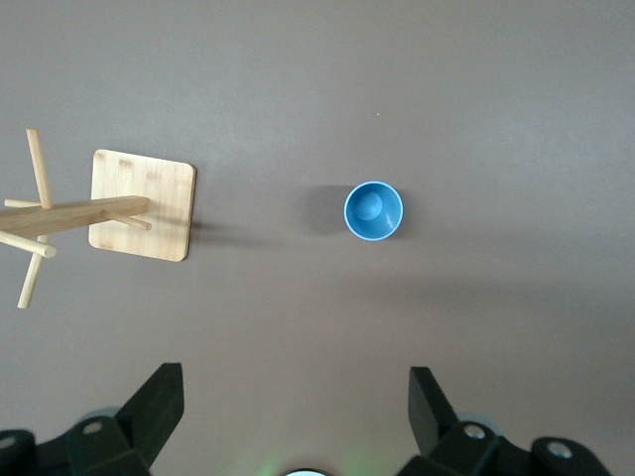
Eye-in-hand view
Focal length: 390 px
depth to the surface at 298,341:
0.659 m.
depth at the surface at 560,167:
0.599 m.
Euclidean the surface at 61,165–the surface at 346,58:
0.487 m.
the surface at 555,162 camera depth:
0.598 m.
viewer distance to the surface at 346,58:
0.580 m.
